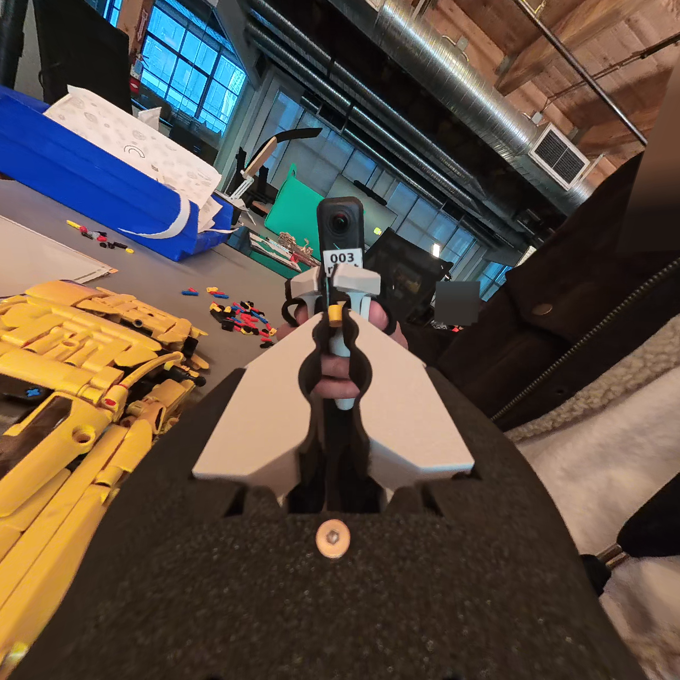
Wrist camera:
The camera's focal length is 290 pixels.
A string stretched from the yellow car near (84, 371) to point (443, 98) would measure 4152 millimeters.
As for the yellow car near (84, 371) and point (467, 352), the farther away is point (467, 352).
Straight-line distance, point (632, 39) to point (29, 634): 4355 millimeters.
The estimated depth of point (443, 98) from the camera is 3096 millimeters.
